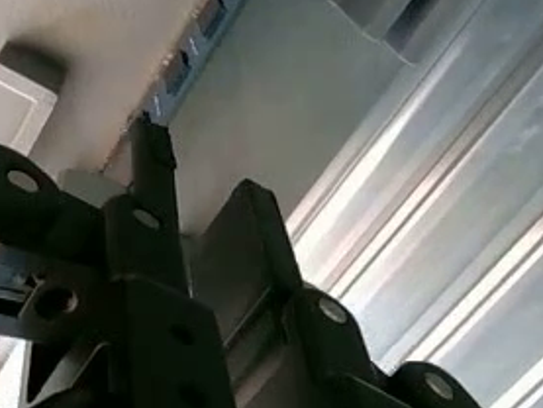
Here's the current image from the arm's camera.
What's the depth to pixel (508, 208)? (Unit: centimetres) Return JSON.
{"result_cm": 23.7}

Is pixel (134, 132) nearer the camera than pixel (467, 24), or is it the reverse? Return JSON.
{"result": "pixel (134, 132)"}

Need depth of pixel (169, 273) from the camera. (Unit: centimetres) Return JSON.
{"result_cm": 11.1}

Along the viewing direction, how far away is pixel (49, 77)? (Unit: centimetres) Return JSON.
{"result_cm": 18.7}

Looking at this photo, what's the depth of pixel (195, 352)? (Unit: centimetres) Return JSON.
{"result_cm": 9.3}

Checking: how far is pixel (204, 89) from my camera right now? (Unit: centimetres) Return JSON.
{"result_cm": 20.1}

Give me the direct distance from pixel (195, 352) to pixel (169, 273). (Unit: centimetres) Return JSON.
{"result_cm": 2.1}

